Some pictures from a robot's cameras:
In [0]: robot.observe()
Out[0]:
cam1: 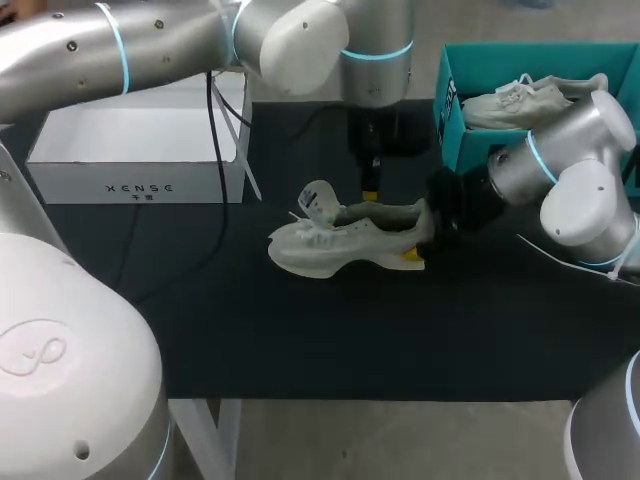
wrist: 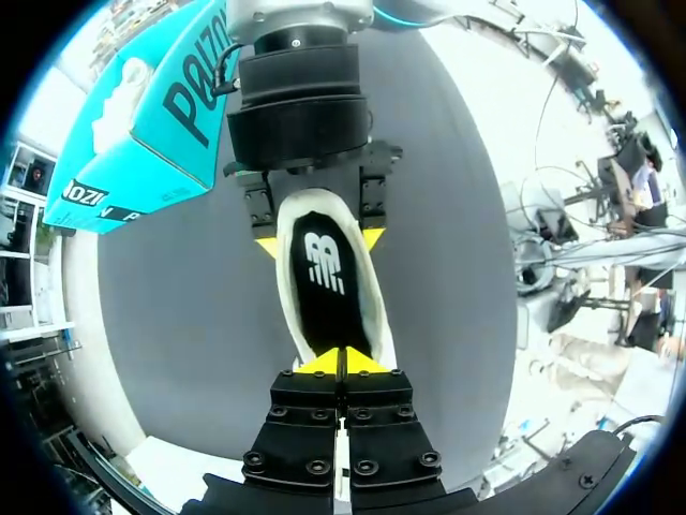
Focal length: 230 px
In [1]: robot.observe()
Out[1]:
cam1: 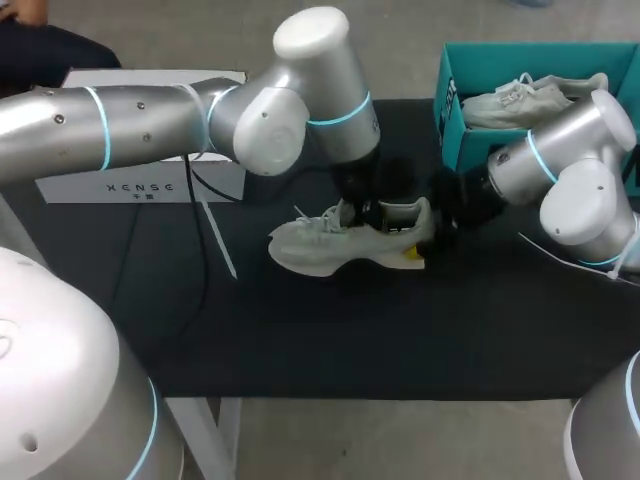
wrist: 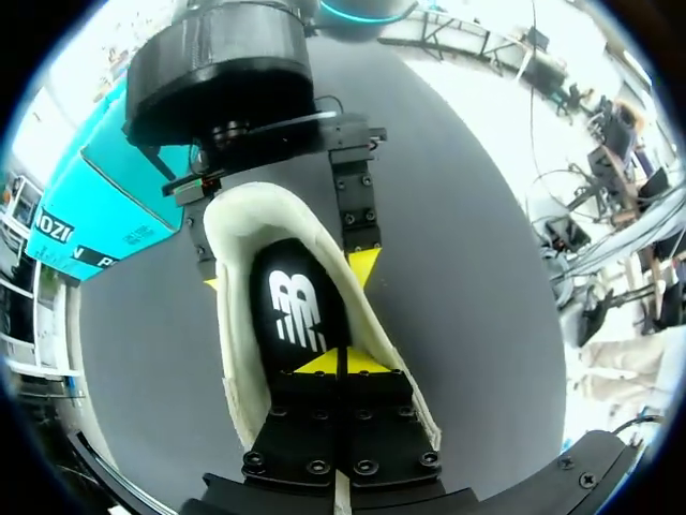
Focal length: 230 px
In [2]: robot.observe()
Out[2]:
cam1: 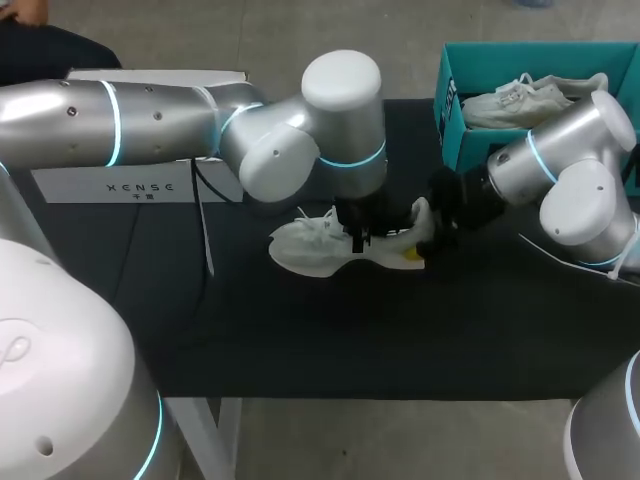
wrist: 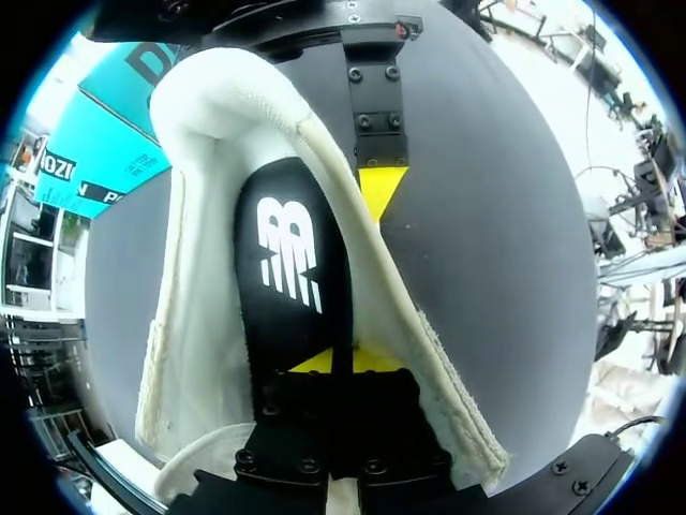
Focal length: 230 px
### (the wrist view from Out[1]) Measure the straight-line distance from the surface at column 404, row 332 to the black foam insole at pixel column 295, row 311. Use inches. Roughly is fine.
Approximately 4 in.

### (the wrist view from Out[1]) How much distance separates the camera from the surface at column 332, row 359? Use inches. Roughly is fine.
Looks like 4 in.

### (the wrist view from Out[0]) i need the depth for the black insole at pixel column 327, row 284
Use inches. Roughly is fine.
It's 8 in away.

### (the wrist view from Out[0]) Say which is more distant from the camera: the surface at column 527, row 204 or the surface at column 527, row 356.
The surface at column 527, row 356 is further away.

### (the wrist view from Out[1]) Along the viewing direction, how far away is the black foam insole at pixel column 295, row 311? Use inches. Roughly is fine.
Roughly 5 in.

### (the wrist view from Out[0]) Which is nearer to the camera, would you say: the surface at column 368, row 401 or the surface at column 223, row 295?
The surface at column 368, row 401 is closest.

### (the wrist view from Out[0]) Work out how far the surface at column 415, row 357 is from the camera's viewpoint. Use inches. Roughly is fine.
The camera is 10 in from the surface at column 415, row 357.

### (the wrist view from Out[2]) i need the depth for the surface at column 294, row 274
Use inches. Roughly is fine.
Its depth is about 5 in.

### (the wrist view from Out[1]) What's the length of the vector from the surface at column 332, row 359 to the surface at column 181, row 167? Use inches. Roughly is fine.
Approximately 11 in.

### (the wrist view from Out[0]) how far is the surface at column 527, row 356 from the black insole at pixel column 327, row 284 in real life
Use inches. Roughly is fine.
Straight line: 62 in.

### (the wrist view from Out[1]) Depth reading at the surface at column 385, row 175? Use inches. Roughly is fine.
That's 9 in.

